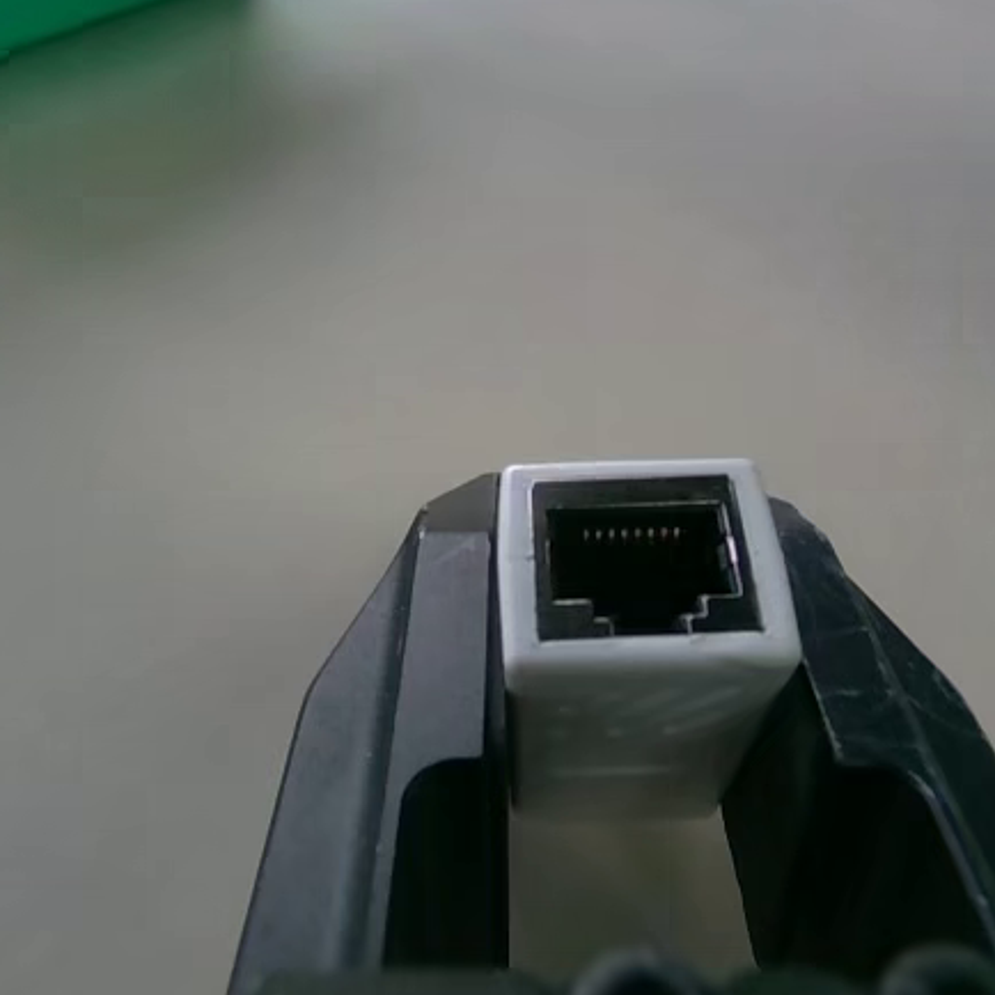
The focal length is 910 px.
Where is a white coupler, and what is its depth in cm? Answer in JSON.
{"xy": [643, 643], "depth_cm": 6.5}
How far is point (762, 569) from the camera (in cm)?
6.9
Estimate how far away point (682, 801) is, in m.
0.079
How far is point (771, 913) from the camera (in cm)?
6.9
